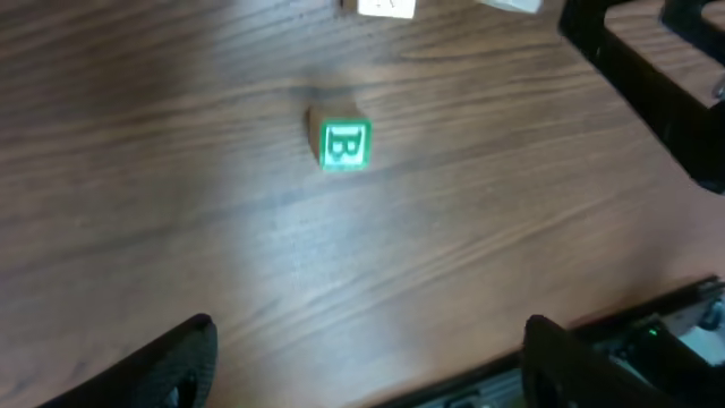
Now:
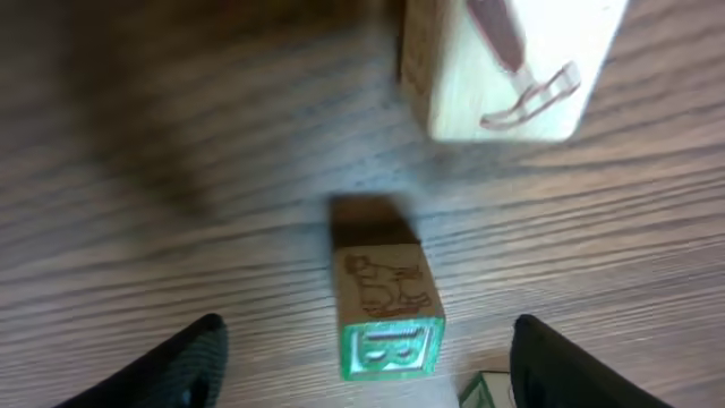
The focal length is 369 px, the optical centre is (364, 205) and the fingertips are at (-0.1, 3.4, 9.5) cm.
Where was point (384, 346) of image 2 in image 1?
[342, 144]
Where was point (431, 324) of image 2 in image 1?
[364, 128]
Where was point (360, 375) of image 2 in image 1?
[330, 167]
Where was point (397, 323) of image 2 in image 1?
[348, 125]
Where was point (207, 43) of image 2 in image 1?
out of view
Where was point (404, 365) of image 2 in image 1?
[353, 160]
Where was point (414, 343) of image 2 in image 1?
[357, 143]
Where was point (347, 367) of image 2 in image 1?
[323, 160]
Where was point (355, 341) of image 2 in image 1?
[327, 138]
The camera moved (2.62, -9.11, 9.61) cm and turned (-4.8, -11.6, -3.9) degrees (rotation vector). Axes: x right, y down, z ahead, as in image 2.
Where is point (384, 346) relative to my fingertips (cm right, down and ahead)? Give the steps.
In image 1: (342, 144)
Lens distortion: small
Corrected for the turn = (342, 144) rotated by (4.8, 11.6, 3.9) degrees = (423, 112)
Parallax in y = 112 - 346 = -234 px
Pixels from centre = 112 - 205 = -93 px
Depth = (focal length * move down - pixels from centre * move ahead) / parallax = (369 * (-9.11) - (-93) * 9.61) / (-234) = (-3361.59 - (-893.73)) / (-234) = -2467.86 / (-234) = 10.5 cm
Right of the camera = (x - centre x) * depth / focal length = (384 - 364) * 10.5 / 369 = 0.6 cm
Down from the camera = (y - centre y) * depth / focal length = (346 - 205) * 10.5 / 369 = 4.0 cm
Offset = (right, down, depth) - fingertips = (0.6, 4.0, 10.5) - (-0.1, 3.4, 9.5) = (0.7, 0.6, 1.0) cm
Between the fingers? maybe
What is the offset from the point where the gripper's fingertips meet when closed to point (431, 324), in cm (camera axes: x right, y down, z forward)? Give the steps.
In image 1: (364, 128)
Lens distortion: small
Corrected for the turn = (364, 128) rotated by (4.8, 11.6, 3.9) degrees = (447, 96)
Parallax in y = 96 - 324 = -228 px
Pixels from centre = 96 - 205 = -109 px
Depth = (focal length * move down - pixels from centre * move ahead) / parallax = (369 * (-9.11) - (-109) * 9.61) / (-228) = (-3361.59 - (-1047.49)) / (-228) = -2314.1 / (-228) = 10.1 cm
Right of the camera = (x - centre x) * depth / focal length = (431 - 364) * 10.1 / 369 = 1.8 cm
Down from the camera = (y - centre y) * depth / focal length = (324 - 205) * 10.1 / 369 = 3.3 cm
Offset = (right, down, depth) - fingertips = (1.8, 3.3, 10.1) - (-0.1, 3.4, 9.5) = (1.9, -0.1, 0.6) cm
Between the fingers? maybe
